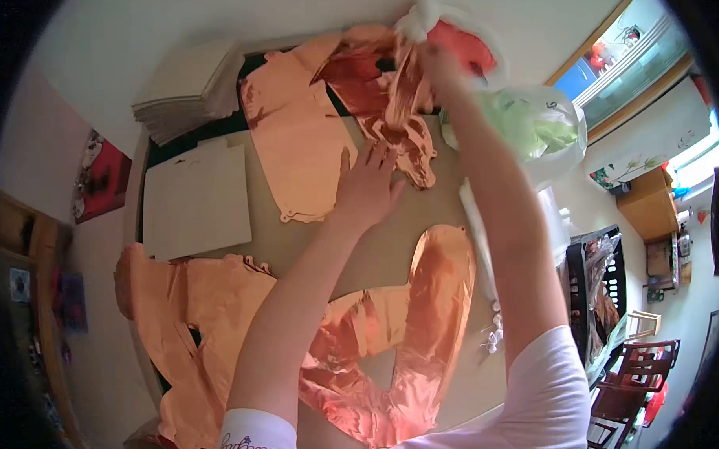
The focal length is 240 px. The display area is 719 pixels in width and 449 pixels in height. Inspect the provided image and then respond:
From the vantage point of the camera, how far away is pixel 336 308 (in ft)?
1.08

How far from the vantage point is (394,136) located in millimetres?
399

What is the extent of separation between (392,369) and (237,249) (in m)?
0.29

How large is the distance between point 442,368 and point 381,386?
4.07 inches

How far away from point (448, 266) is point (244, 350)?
317 mm

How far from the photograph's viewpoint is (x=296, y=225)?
346mm

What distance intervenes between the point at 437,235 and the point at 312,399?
34.6 cm

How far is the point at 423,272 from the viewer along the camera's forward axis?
14.10 inches

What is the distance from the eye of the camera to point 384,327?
331 millimetres

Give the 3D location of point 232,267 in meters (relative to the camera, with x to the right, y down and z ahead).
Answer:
(-0.184, 0.063, 0.313)

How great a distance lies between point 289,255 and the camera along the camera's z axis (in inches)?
13.04

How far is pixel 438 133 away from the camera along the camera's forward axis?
42.2 centimetres

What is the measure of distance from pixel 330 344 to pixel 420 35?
648 millimetres

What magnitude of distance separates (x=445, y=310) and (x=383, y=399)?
183 mm

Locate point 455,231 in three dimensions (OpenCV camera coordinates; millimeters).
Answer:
(160, 11, 381)

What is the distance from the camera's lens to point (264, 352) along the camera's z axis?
0.24 meters

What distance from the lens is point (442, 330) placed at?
343 millimetres

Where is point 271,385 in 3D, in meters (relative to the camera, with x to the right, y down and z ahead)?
(-0.102, 0.188, 0.222)
